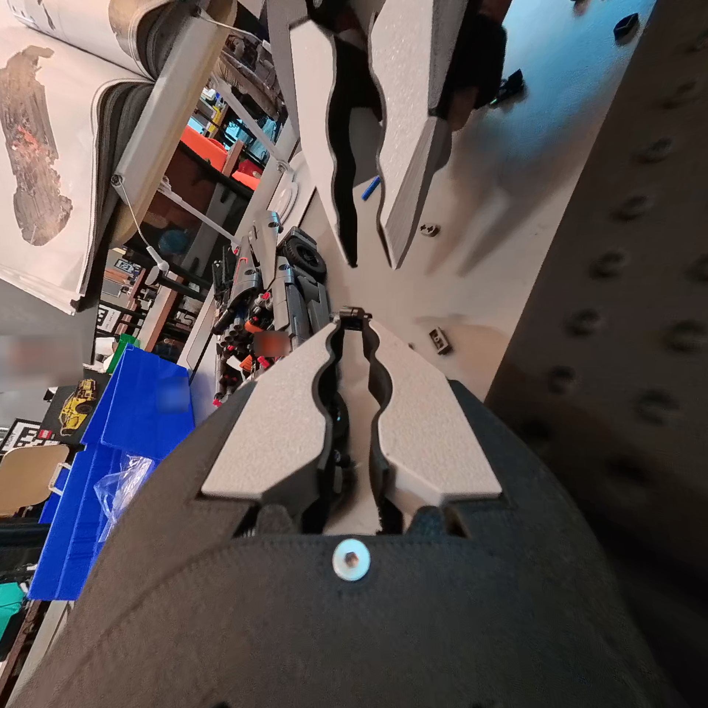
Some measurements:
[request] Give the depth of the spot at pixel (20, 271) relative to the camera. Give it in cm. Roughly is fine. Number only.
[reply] 32
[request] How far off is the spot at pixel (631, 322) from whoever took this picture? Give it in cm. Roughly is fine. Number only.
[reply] 9
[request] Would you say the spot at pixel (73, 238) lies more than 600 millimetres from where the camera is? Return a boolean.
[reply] False
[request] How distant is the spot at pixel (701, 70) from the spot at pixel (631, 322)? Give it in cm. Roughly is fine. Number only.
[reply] 9
